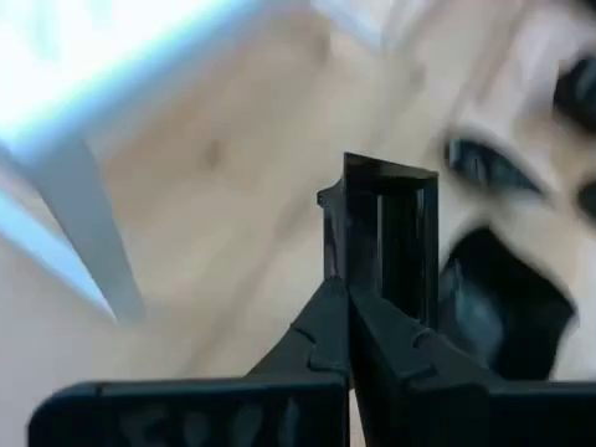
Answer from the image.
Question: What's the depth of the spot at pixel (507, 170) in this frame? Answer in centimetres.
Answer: Close to 30.5 centimetres.

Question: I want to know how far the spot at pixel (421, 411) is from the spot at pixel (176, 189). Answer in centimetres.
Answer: The distance is about 22.1 centimetres.

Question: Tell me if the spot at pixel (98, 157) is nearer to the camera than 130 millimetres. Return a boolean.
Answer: False

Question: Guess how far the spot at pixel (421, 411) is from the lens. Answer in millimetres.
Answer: Depth: 53 millimetres.

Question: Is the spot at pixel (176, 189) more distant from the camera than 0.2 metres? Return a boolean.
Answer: True

